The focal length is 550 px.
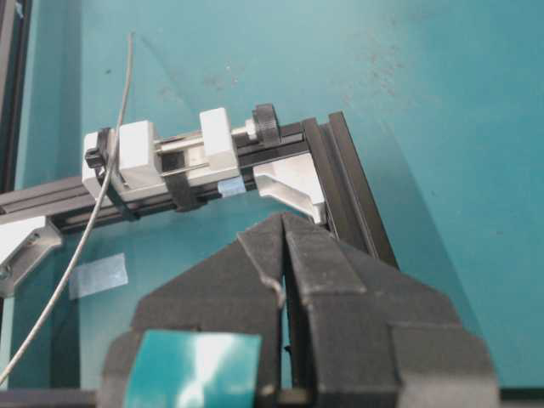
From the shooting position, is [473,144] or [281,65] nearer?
[473,144]

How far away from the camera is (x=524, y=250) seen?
253 mm

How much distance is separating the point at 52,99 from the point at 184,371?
12.91 inches

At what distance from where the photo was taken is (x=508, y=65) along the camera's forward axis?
1.042 feet

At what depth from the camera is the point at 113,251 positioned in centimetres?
28.3

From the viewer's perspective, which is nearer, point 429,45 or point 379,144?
point 379,144

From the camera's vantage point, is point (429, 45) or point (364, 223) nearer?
point (364, 223)

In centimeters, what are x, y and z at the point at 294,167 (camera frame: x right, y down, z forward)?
(1.2, -2.1, 25.9)

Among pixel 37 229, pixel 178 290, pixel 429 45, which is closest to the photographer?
pixel 178 290

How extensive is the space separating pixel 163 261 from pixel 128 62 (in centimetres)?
15.7

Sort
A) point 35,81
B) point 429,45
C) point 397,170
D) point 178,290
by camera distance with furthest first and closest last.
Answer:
point 35,81
point 429,45
point 397,170
point 178,290

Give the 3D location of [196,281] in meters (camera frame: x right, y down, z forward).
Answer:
(-0.012, 0.011, 0.091)

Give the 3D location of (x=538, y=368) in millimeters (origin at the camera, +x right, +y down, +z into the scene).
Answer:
(109, 63, 223)

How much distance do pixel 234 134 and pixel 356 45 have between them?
13.6cm

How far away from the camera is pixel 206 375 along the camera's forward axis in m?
0.07

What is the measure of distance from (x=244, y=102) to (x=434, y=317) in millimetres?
265

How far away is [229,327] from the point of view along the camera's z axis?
77mm

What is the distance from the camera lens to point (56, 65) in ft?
1.23

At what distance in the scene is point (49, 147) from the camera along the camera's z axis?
0.33 meters

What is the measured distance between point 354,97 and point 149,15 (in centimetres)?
16.8

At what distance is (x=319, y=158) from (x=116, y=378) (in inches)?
7.59

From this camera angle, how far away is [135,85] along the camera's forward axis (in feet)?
1.15

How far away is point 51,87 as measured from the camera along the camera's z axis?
1.187ft
